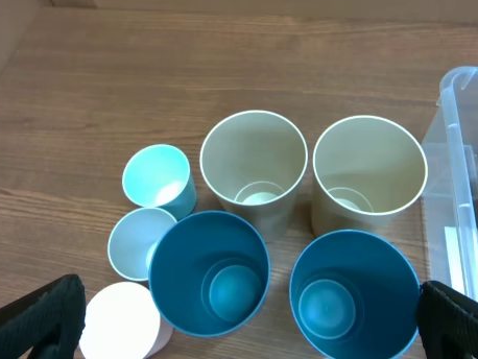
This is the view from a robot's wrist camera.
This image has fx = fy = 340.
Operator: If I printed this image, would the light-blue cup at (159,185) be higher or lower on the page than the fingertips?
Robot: In the image, the light-blue cup at (159,185) appears higher than the fingertips.
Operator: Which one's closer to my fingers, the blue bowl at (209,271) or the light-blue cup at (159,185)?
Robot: It's the blue bowl.
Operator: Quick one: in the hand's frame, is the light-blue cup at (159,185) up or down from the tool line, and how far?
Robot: Move 0.131 m down.
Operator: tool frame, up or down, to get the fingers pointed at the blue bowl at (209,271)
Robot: The gripper should go down.
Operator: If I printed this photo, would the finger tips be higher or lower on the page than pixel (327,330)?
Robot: The finger tips are higher in the photo.
